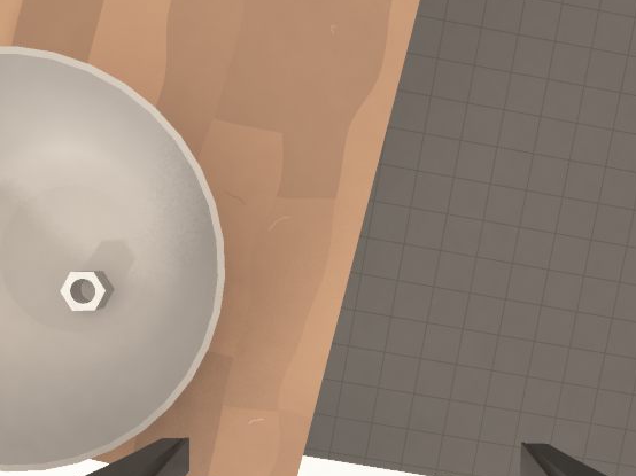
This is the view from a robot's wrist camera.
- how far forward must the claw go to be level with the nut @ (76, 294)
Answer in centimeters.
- Still 11.2 centimeters.
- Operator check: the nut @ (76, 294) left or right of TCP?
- Looks like left.
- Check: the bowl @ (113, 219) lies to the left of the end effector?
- Yes
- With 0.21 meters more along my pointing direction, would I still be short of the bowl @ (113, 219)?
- No
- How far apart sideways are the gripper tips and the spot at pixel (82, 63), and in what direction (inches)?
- Roughly 4.4 inches left for the spot at pixel (82, 63).
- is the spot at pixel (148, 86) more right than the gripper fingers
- No
